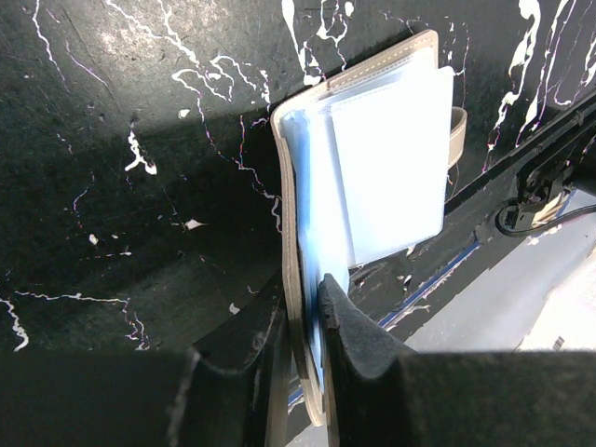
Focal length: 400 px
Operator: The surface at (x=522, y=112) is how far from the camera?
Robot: around 10.6 inches
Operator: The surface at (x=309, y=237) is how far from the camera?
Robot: around 5.0 inches
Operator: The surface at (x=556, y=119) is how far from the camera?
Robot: around 12.2 inches
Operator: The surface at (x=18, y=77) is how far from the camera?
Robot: around 3.9 inches
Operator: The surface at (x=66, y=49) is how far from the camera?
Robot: around 4.1 inches
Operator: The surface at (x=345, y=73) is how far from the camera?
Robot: around 6.3 inches
